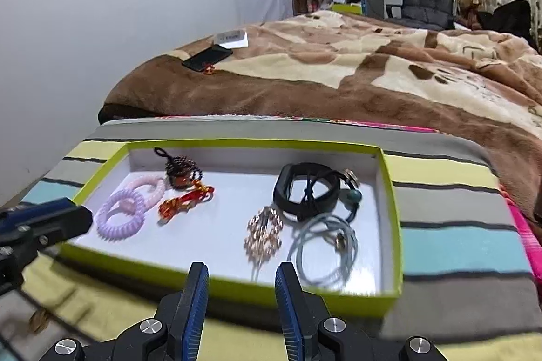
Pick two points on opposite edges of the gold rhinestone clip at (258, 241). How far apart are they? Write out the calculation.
True size ≈ 2.9 cm
Edges: (244, 239), (281, 246)
Apparent size = √((281 - 244)² + (246 - 239)²) = 38 px
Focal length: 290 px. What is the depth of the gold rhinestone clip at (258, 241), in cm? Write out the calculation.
Distance = focal length × true size / apparent size = 290 × 2.9 / 38 = 22.1 cm
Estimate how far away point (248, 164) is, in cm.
28.4
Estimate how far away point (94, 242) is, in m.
0.243
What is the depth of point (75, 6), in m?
1.012
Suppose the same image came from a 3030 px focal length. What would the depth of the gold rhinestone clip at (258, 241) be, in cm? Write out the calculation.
Distance = focal length × true size / apparent size = 3030 × 2.9 / 38 = 231.2 cm
